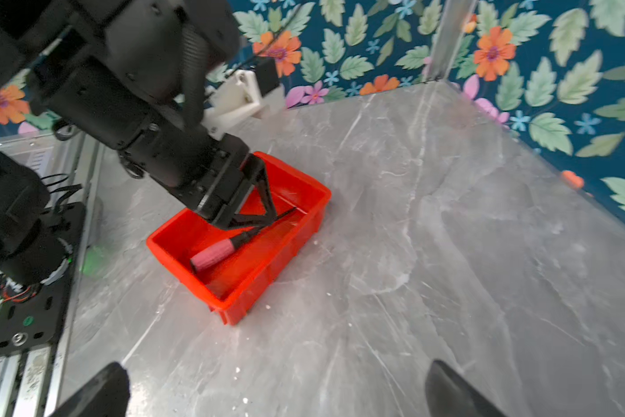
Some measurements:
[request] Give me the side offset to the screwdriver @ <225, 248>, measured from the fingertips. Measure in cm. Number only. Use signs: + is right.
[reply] -5
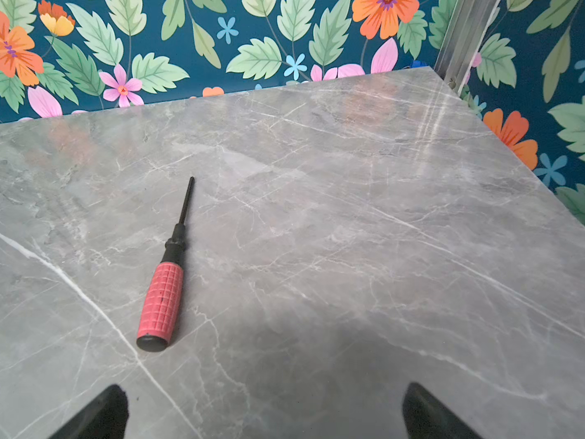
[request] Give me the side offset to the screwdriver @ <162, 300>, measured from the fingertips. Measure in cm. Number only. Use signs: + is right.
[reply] -6
